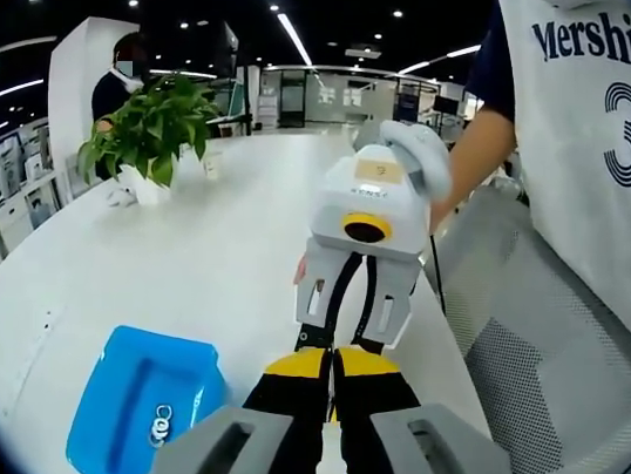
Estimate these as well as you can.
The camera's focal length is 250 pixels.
What's nearer the camera in this picture, the potted plant at 155,130 or the point at 428,70? the potted plant at 155,130
Can you tell how far the point at 275,113 is from the camera? (in m) 5.55 metres
Measure how far the potted plant at 155,130 and the point at 263,82 are from each other. (in m) 6.05 metres
